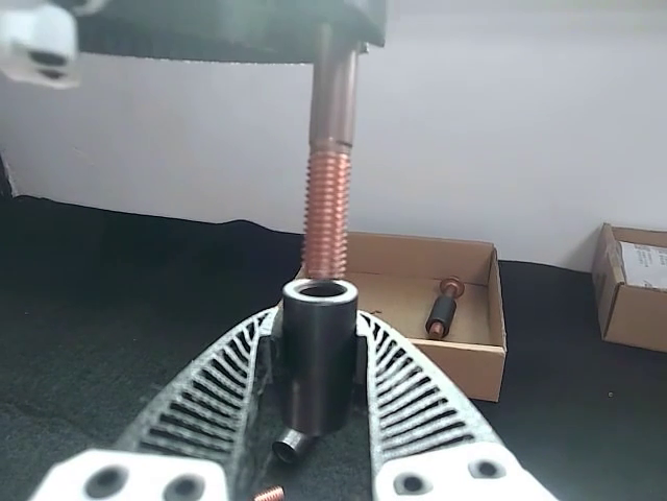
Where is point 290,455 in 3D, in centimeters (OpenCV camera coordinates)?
(-2.2, 12.3, 27.5)

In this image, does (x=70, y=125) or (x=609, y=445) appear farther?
(x=70, y=125)

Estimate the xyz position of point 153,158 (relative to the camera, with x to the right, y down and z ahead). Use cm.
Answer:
(-20.4, -9.9, 55.6)

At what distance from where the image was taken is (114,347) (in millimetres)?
376

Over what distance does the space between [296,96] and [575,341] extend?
13.00 inches

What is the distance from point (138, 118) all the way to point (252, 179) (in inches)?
5.84

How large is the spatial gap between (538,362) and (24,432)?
0.349 meters

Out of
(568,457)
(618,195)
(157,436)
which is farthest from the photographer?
(618,195)

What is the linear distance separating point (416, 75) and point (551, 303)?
232 millimetres

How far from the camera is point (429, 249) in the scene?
416 millimetres

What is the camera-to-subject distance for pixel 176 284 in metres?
0.458

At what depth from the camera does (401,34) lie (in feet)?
1.361

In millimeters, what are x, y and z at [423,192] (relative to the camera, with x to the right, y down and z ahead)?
(94, -50, 467)

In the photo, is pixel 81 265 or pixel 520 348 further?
pixel 81 265

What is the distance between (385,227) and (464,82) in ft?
0.516

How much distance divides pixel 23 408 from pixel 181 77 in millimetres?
342

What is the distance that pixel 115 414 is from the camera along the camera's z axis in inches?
12.24

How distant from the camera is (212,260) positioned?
0.500 metres

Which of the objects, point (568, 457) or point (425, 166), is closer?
point (568, 457)

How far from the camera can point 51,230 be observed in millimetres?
586

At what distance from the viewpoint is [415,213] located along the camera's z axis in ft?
1.567

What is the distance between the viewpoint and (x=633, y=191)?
404 mm

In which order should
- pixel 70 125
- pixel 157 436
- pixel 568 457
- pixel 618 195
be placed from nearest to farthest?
1. pixel 157 436
2. pixel 568 457
3. pixel 618 195
4. pixel 70 125
